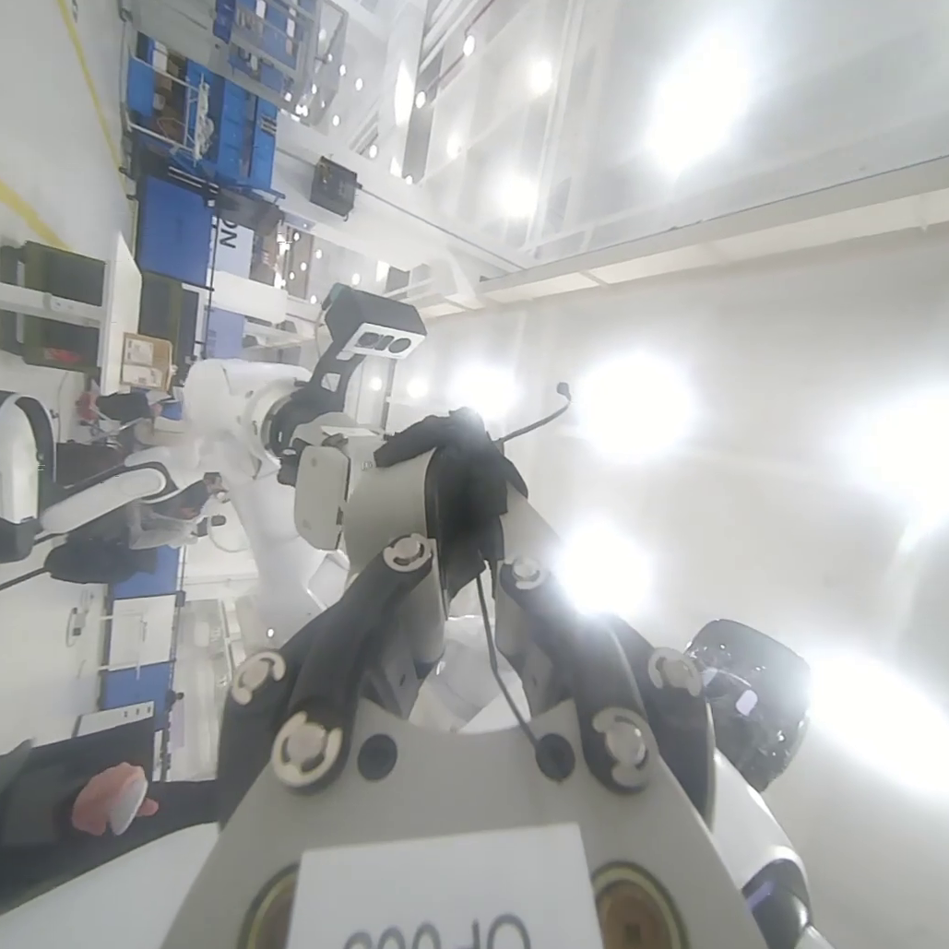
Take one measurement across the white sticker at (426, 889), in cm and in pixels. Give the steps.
Real span ≈ 3.5 cm
Endpoints: (296, 889), (591, 889)
Apparent span = 591 - 296 = 295 px
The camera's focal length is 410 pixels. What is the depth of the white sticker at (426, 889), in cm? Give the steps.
Distance = focal length * real span / apparent span = 410 * 3.5 / 295 = 4.9 cm
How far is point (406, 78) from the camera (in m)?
5.660
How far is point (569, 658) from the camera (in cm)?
7.5
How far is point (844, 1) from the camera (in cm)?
353.6
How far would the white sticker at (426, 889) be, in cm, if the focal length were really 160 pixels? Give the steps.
Distance = focal length * real span / apparent span = 160 * 3.5 / 295 = 1.9 cm
